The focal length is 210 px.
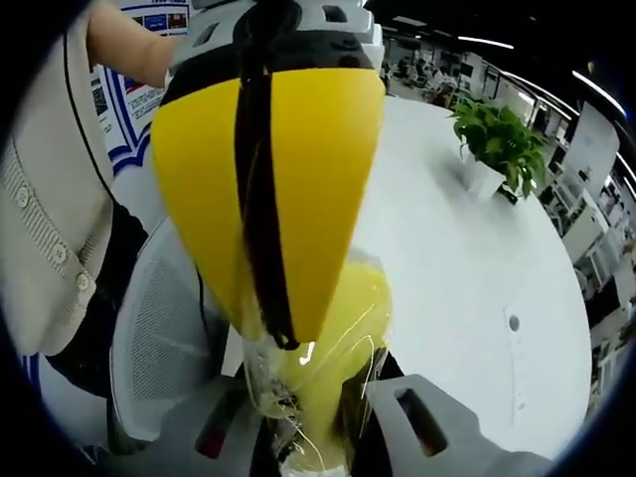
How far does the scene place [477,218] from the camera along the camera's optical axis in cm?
48.9

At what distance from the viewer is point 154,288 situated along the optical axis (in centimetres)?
24.1

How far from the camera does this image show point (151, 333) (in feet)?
0.700

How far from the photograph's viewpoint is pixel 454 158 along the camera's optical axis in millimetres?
710

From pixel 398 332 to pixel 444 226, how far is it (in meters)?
0.305

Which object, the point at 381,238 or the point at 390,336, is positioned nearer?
the point at 390,336

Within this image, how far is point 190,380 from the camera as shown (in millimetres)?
236

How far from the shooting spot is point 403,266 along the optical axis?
0.398 meters

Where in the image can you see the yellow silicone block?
(343, 347)

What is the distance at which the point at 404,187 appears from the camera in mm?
561

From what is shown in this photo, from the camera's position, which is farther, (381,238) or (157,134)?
(381,238)

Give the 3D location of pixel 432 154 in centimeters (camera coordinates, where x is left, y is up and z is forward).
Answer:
(-45.6, 32.5, 71.1)

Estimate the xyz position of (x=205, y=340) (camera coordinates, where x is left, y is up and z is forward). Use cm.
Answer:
(20.1, -18.6, 29.7)

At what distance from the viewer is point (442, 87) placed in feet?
12.105

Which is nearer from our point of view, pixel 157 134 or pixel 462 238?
pixel 157 134

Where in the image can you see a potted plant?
[497, 139]

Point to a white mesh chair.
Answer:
(163,338)

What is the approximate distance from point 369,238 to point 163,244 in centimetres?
39.6

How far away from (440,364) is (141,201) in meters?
1.006

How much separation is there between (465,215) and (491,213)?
0.447ft
